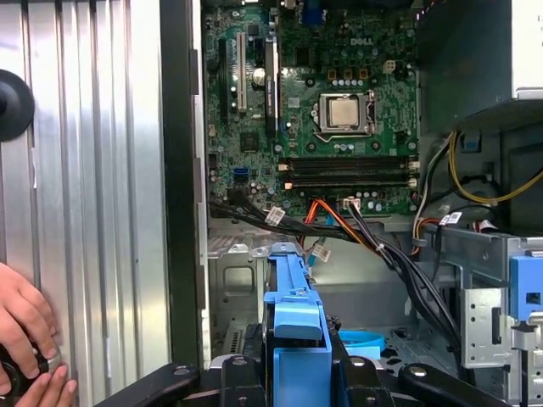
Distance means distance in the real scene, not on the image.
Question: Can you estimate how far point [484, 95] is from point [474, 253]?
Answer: Approx. 5.4 inches.

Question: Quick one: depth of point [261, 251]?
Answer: Approx. 10.1 inches.

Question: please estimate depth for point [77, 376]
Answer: Approx. 16.1 inches.

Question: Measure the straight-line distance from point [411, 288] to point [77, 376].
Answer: Approx. 15.9 inches.

